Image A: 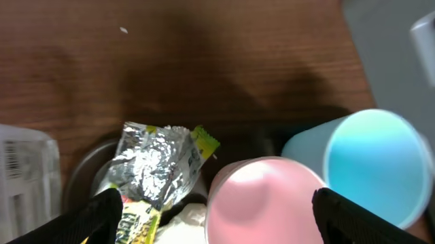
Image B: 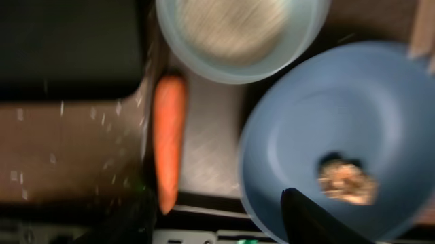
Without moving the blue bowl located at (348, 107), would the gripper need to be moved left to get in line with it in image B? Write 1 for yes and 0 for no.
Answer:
0
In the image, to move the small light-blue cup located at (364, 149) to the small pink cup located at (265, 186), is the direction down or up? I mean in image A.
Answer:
down
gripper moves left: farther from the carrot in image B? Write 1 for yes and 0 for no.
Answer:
0
